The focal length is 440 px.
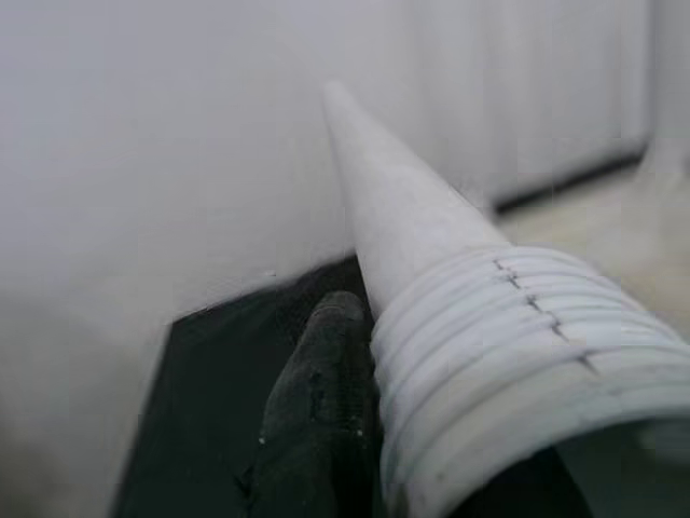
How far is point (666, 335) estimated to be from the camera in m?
0.079

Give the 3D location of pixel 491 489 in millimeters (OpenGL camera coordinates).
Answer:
(20, -34, -64)

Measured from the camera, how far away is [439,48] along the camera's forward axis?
56.8 cm

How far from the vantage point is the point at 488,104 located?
604mm

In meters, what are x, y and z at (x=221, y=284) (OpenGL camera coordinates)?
(-0.190, -0.037, -0.640)

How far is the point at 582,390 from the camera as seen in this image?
7.0 cm

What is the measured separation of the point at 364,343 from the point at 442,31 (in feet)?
1.925

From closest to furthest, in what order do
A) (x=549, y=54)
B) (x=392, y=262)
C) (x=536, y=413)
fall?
1. (x=536, y=413)
2. (x=392, y=262)
3. (x=549, y=54)

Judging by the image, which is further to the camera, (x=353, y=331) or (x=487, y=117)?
(x=487, y=117)

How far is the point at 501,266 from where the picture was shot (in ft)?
0.246

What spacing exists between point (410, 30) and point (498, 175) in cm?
23.7

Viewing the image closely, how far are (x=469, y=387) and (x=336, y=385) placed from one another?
0.076 ft

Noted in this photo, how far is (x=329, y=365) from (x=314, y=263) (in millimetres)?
583

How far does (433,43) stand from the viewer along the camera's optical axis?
0.565 meters

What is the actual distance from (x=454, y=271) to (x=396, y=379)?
0.069ft

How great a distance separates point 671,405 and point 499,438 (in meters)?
0.026

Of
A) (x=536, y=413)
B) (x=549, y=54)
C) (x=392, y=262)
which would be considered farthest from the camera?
(x=549, y=54)

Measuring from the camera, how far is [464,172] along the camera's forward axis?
634 mm

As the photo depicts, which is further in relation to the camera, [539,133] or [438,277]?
[539,133]

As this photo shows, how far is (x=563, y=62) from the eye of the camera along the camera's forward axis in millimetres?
596

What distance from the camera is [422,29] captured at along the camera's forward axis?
557mm

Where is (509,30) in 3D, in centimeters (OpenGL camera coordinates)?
(20.7, 30.0, -57.2)
